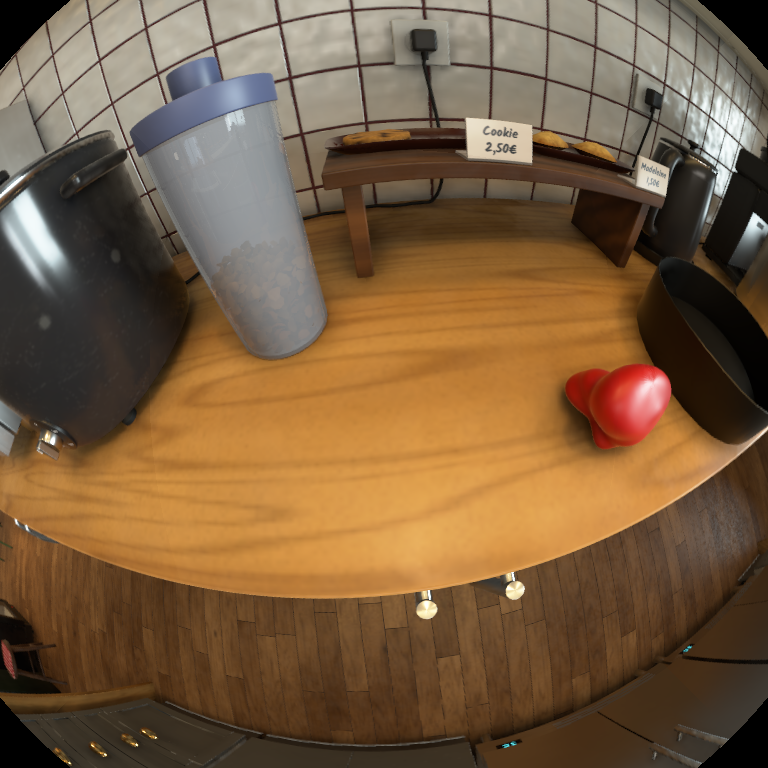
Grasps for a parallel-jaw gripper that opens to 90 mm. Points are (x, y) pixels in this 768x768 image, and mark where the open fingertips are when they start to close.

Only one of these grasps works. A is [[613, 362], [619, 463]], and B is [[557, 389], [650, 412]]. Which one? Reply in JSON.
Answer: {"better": "A", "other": "slips"}

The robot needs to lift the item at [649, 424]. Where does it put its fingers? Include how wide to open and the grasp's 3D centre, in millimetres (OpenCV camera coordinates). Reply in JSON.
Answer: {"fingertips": [[619, 362], [623, 458]], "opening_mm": 82, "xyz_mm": [169, 16, 164]}

